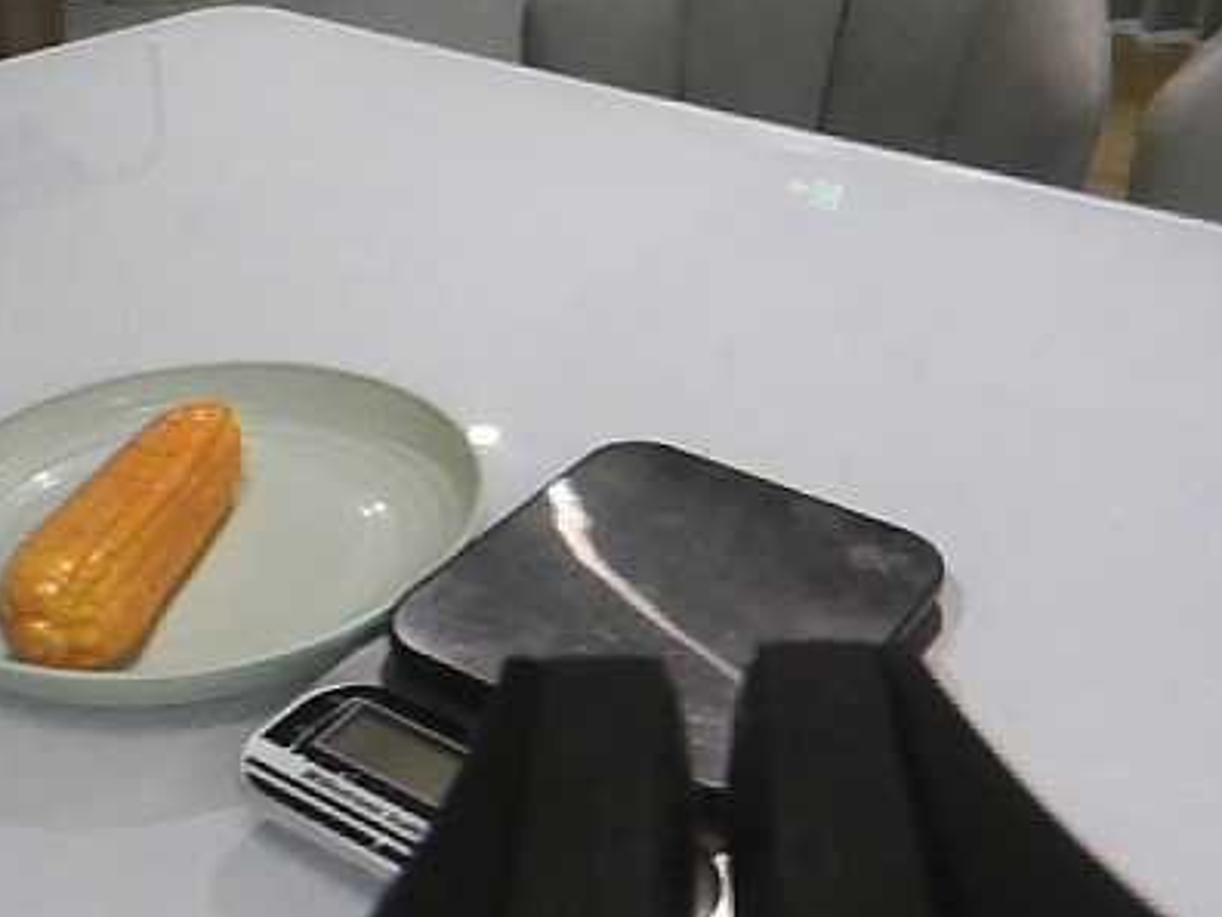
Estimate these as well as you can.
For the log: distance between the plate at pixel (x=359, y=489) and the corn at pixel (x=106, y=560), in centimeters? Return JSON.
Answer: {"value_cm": 12}
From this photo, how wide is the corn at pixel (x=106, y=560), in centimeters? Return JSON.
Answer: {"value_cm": 4}
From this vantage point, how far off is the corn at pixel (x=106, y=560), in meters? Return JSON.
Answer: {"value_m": 0.47}
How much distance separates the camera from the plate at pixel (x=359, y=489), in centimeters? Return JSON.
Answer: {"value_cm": 57}
